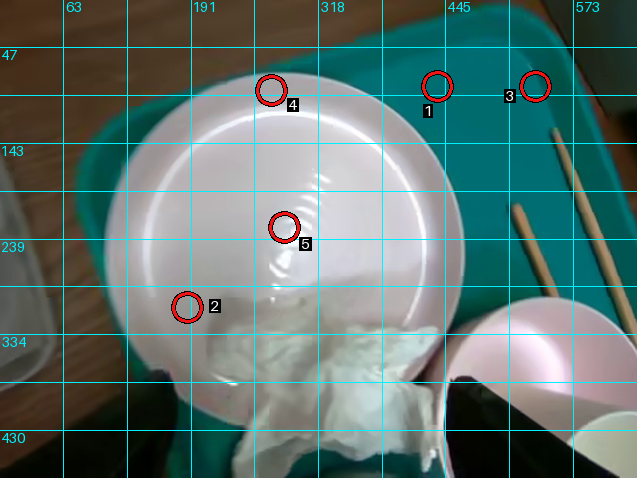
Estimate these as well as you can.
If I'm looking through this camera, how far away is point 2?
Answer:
About 0.228 m.
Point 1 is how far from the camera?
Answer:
About 0.272 m.
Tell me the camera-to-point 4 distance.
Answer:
About 0.235 m.
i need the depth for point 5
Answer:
About 0.243 m.
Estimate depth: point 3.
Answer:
About 0.283 m.
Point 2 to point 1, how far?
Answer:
About 0.200 m.
